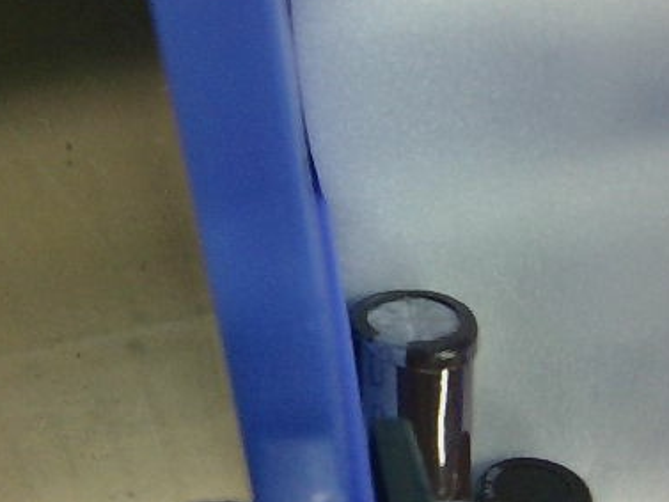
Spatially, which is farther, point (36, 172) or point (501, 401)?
point (501, 401)

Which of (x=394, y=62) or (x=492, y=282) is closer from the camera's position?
(x=394, y=62)

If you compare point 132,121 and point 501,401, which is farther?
point 501,401

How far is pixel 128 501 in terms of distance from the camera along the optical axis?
0.759 ft

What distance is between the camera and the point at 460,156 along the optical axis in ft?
0.626

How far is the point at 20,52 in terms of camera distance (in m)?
0.170

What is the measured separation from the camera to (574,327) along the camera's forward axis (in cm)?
21.6

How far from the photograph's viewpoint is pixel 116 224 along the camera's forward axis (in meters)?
0.192

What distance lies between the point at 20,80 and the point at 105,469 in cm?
11.1

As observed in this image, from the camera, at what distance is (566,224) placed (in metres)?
0.202

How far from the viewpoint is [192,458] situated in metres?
0.226

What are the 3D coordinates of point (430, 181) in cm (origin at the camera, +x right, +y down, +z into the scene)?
(2.2, -1.6, 19.3)

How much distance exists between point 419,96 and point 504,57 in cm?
2.0

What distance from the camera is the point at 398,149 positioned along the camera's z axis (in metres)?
0.188

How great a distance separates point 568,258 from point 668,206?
0.085 feet

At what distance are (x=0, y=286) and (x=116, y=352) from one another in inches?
1.31

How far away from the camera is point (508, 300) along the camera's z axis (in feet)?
0.690

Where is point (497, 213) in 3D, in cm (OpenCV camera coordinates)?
(3.9, -0.9, 19.9)

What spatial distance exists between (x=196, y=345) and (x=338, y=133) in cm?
6.7

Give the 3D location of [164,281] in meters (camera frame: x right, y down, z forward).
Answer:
(-0.042, 0.007, 0.200)
